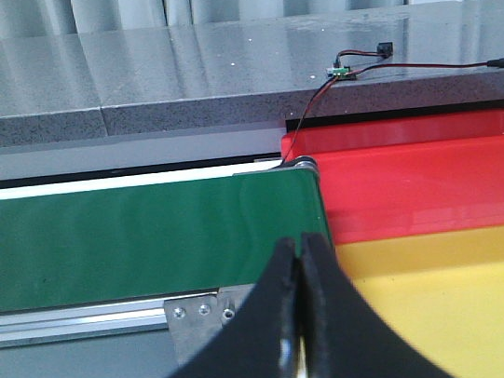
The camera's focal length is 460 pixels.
Input: Which way to the yellow tray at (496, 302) from the tool tip, left or right?
Output: The yellow tray? right.
Input: Estimate the camera's range to the yellow tray.
Output: Approximately 348 mm.
Input: In camera terms, does the TCP go up or down to point at the yellow tray?
Output: I'd say down.
